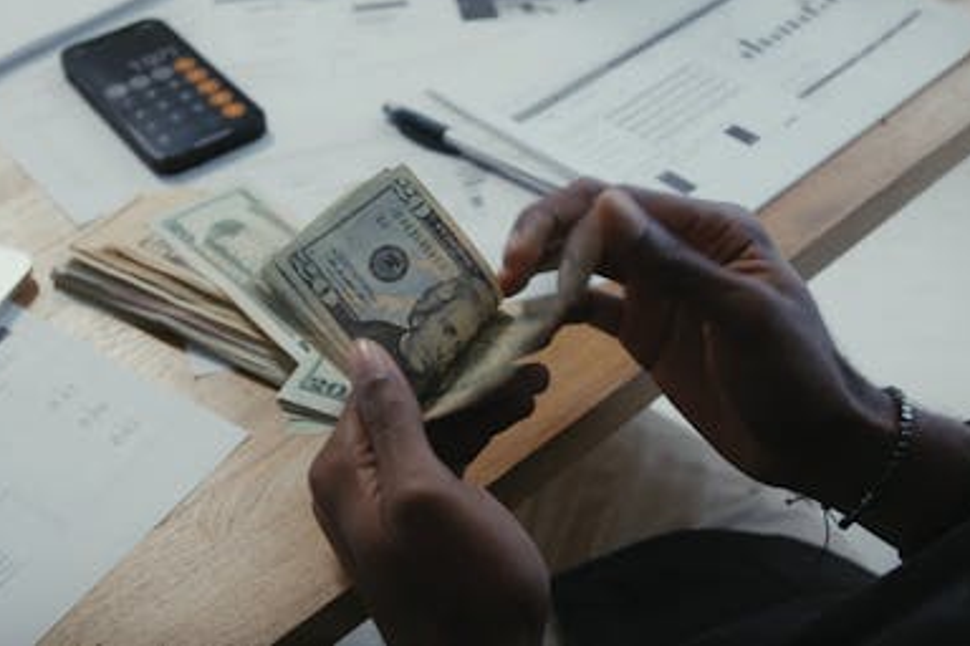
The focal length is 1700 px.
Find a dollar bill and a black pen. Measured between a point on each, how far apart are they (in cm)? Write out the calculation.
Dollar bill: at (405, 291), depth ≈ 78.2 cm
Black pen: at (461, 147), depth ≈ 88.2 cm
Difference in the image plane ≈ 7.9 cm
Depth difference = 88.2 - 78.2 = 10.0 cm
Distance = √(difference in the image plane² + depth difference²) = √(7.9² + 10.0²) = 12.7 cm
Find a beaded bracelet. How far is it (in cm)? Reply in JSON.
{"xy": [892, 455], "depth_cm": 80.6}
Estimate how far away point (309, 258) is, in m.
0.773
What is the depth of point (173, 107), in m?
0.890
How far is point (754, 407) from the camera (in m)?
0.806
